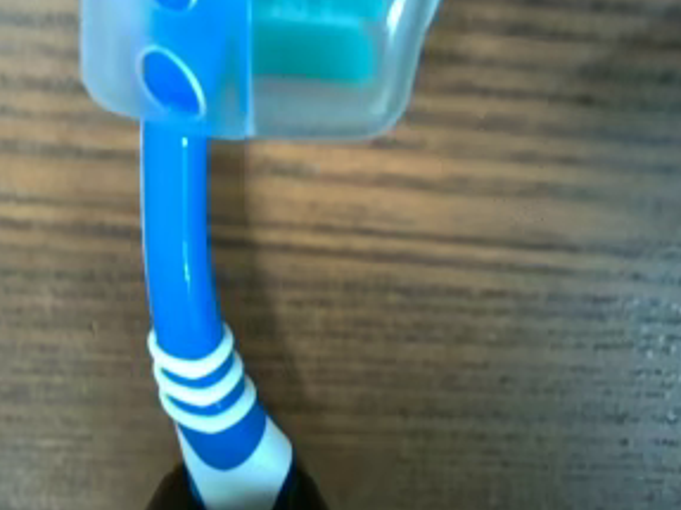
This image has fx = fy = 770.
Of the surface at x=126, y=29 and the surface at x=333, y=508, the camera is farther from the surface at x=333, y=508.
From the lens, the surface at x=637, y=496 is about 103mm away.
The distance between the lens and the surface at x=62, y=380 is 87mm.
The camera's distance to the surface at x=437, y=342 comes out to 87mm.
